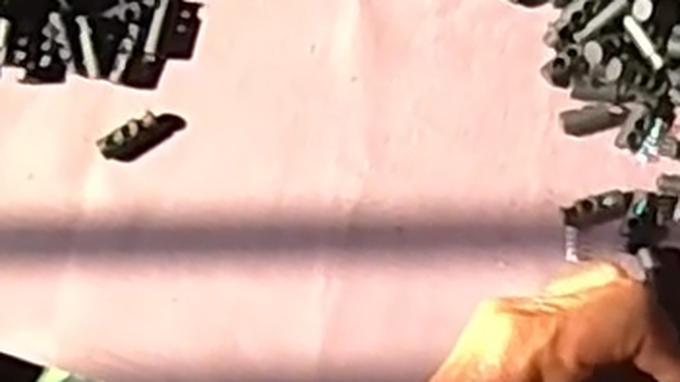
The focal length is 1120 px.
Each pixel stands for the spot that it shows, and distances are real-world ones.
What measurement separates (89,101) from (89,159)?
23 mm

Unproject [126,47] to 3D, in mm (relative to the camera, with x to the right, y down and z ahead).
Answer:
(-83, -57, 447)

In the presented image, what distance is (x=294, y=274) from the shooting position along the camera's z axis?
1.412 ft

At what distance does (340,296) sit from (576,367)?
0.364 ft

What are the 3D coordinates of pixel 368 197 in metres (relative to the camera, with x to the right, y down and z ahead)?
(0.011, 0.003, 0.434)

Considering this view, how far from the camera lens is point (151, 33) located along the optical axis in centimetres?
44.8

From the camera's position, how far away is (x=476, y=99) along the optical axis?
43.4cm

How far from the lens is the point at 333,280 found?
429mm

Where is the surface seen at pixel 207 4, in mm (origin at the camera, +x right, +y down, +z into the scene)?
(-53, -75, 452)

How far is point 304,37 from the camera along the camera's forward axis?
445mm

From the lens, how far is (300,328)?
1.405 feet

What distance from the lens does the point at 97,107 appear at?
0.45 metres

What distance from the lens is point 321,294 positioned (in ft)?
1.41

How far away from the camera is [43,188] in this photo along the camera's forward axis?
1.464 feet

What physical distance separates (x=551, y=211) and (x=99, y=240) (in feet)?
0.57

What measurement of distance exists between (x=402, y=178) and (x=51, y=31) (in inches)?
5.83

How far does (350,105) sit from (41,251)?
131mm

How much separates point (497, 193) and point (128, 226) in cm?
14.2
